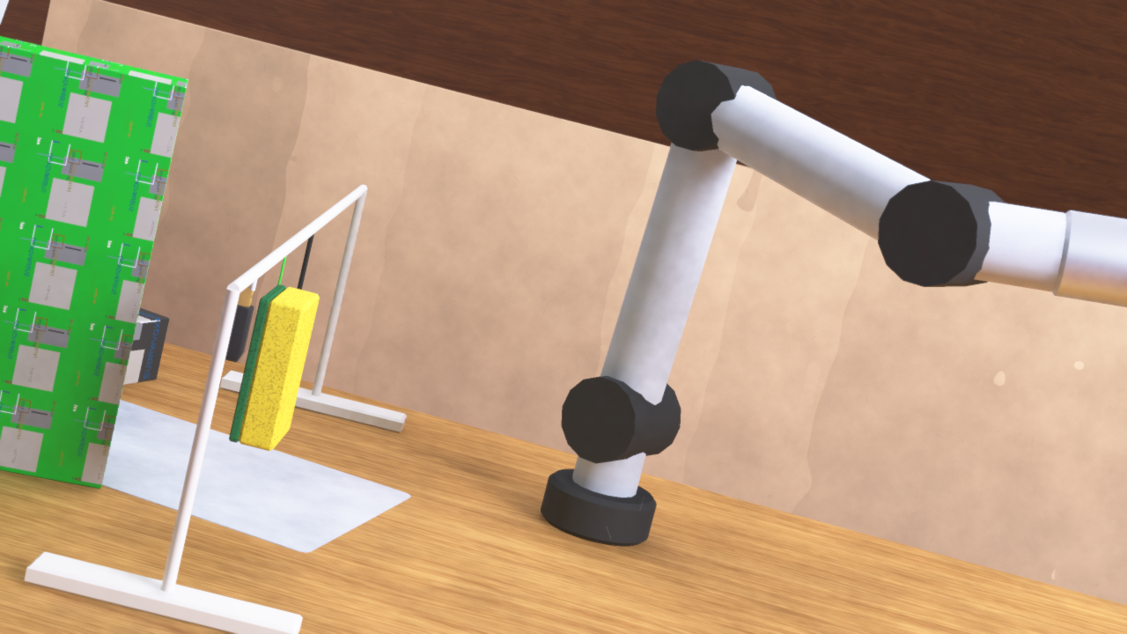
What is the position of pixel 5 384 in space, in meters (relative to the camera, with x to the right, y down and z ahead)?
(-0.375, 0.045, 1.331)

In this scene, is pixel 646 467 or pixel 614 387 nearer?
pixel 614 387

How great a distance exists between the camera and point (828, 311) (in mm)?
1973

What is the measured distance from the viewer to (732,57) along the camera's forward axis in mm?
5266

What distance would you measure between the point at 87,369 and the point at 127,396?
27.4cm

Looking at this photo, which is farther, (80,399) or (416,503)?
(416,503)

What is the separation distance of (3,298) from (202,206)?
2.389 ft

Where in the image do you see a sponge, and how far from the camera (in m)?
[274, 367], 1.266 m

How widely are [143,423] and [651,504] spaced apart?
1.313 ft

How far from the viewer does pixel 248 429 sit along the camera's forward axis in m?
1.273

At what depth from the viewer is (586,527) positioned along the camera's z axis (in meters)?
1.522

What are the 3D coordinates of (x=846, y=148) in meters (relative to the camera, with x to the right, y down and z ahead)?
(0.193, -0.115, 1.351)

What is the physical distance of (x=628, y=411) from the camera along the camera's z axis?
4.942ft

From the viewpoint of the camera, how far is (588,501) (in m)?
1.520

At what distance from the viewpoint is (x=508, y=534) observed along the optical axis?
149.3 centimetres

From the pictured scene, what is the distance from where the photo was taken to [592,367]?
6.602 feet

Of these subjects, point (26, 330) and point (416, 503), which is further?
point (416, 503)

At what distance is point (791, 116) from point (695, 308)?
59.7 cm
